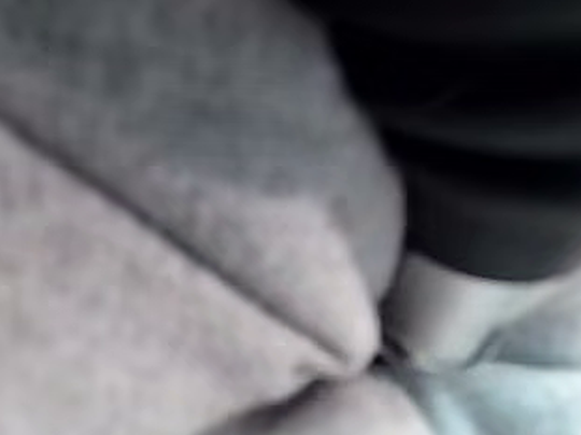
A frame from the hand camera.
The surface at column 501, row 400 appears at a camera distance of ninety millimetres.
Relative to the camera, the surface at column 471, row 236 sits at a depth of sixty-seven millimetres.
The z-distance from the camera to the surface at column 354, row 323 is seventy-three millimetres.
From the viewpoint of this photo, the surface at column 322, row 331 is sixty-nine millimetres away.
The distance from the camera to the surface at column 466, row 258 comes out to seventy-two millimetres.
